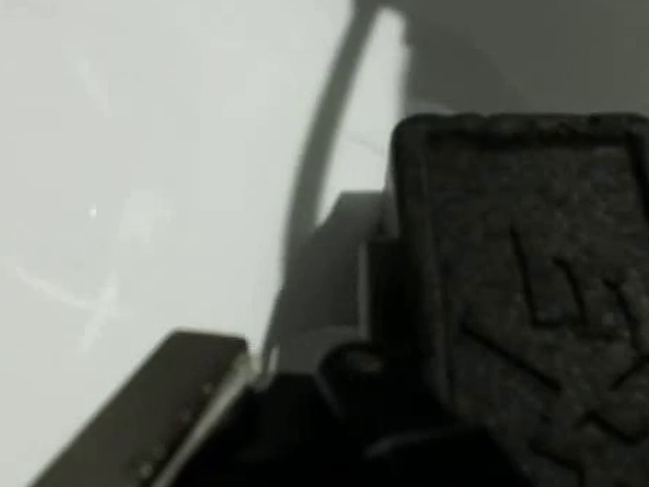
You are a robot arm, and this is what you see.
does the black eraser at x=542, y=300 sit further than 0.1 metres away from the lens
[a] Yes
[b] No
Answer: a
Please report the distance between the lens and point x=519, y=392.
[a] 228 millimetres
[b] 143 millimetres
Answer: b
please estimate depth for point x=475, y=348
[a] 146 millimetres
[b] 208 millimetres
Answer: a
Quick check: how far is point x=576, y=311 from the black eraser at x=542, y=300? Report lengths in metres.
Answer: 0.005 metres
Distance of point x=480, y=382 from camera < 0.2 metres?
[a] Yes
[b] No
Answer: a
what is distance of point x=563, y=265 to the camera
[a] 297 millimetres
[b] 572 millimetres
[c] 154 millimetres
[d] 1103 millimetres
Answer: c
